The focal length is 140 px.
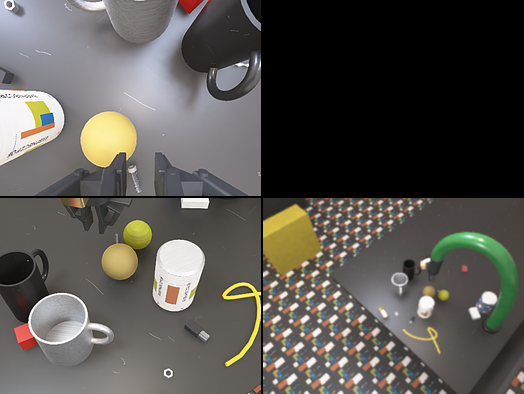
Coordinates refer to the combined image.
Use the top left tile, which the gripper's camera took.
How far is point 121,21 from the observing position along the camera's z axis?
0.506ft

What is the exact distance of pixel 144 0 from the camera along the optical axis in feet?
0.375

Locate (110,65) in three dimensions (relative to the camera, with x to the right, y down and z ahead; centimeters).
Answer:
(-2.8, -4.3, 20.2)

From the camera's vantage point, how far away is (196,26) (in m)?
0.145

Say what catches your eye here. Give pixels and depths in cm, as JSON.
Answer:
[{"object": "mug", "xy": [243, 34], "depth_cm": 9.4}, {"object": "bolt", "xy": [135, 177], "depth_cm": 19.1}, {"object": "ball", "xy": [108, 138], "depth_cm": 13.7}]

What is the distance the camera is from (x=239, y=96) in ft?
0.371

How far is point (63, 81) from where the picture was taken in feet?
0.680

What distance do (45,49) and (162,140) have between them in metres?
0.207

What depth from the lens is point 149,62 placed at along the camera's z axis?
19.8cm

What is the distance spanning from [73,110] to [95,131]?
8.1 centimetres

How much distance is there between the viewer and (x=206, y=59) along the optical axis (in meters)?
0.149

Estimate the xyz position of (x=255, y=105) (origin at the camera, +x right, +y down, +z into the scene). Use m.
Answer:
(0.174, 0.011, 0.188)

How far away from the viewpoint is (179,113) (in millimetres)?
196

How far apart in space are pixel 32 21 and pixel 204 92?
0.253 meters

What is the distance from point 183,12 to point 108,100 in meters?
0.153
